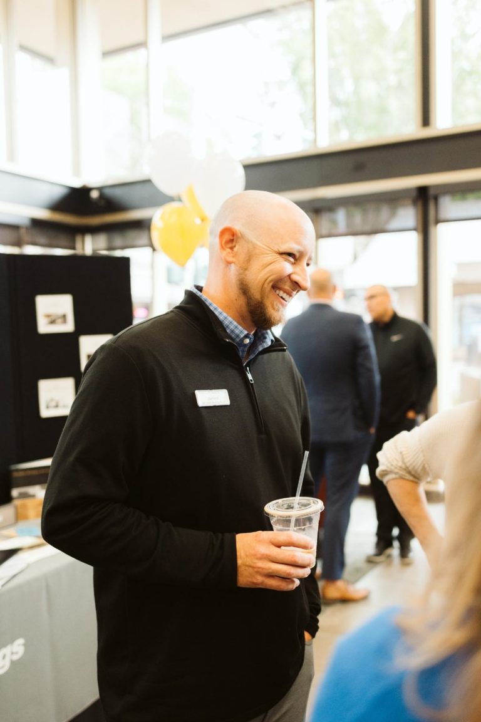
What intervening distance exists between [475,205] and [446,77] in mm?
1193

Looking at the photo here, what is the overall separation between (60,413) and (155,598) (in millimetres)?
1760

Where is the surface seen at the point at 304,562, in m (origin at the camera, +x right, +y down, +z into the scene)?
(0.11, 0.35, 1.10)

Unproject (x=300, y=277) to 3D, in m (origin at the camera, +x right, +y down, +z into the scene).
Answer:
(0.13, -0.18, 1.32)

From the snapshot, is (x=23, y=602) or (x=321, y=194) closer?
(x=23, y=602)

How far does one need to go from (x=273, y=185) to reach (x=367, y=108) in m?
1.13

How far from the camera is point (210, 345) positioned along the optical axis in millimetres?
1276

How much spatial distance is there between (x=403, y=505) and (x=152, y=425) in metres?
0.68

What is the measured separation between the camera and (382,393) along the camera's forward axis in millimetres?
4215

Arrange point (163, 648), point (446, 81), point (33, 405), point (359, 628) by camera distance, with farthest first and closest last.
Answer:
point (446, 81)
point (33, 405)
point (163, 648)
point (359, 628)

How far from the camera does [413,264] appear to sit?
570 cm

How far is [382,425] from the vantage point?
13.9 feet

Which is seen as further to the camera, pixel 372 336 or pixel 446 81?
pixel 446 81

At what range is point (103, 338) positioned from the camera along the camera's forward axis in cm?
293

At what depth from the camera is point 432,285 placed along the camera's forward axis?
558 cm

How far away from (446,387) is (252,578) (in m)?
4.97

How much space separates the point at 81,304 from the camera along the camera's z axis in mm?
2859

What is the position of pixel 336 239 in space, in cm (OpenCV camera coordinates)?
(92, -118, 607)

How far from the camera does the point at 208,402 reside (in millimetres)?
1202

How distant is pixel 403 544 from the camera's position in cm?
405

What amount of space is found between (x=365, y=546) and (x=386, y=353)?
1.37 meters

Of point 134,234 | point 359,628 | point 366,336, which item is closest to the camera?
point 359,628

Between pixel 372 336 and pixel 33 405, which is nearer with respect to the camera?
pixel 33 405
